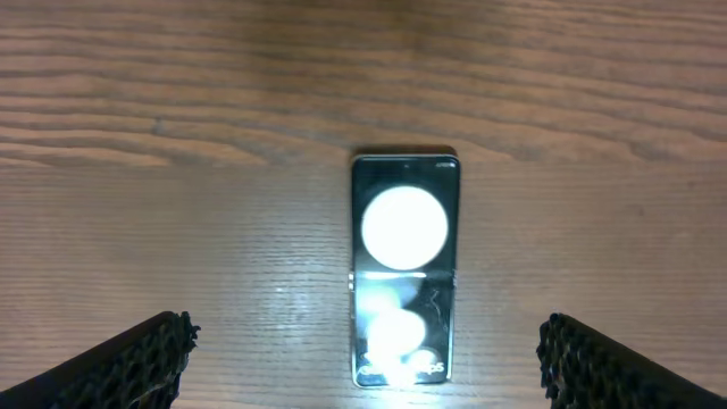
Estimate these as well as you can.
| the phone real-world length | 16 cm |
